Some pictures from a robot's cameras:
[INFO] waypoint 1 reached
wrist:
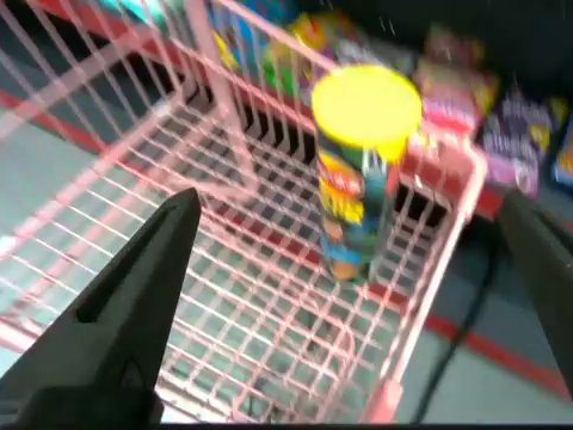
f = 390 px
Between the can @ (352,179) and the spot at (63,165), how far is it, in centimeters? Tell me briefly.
110.3 centimeters

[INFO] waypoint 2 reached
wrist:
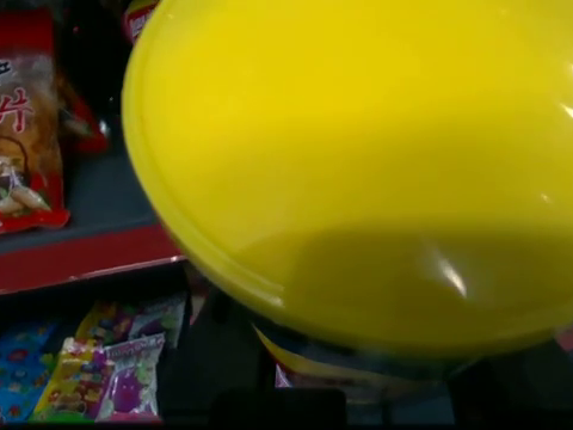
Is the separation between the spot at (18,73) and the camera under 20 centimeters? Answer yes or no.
no

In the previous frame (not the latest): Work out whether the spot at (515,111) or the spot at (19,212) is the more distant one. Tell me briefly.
Farther: the spot at (19,212)

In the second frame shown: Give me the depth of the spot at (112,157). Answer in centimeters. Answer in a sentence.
Its depth is about 51.2 centimeters.

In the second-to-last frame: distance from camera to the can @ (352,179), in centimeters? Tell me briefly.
About 27.5 centimeters.

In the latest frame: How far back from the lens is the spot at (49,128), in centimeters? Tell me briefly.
Approximately 46.2 centimeters.

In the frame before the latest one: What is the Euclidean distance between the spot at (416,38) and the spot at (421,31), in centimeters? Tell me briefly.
Roughly 1.9 centimeters in a straight line.

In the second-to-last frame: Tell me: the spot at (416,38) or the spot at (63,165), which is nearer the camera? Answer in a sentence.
The closer one is the spot at (416,38).

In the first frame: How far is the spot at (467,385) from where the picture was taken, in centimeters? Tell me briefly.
Roughly 90.0 centimeters.

